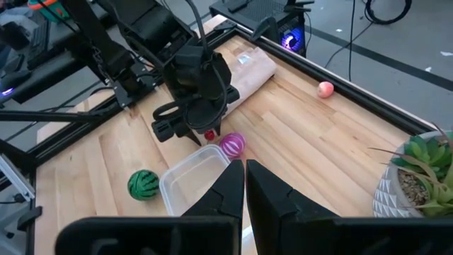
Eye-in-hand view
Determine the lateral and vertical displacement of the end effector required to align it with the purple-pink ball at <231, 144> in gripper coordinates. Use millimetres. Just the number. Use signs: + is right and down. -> (1, 126)
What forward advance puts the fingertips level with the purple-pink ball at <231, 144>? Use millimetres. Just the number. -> 308
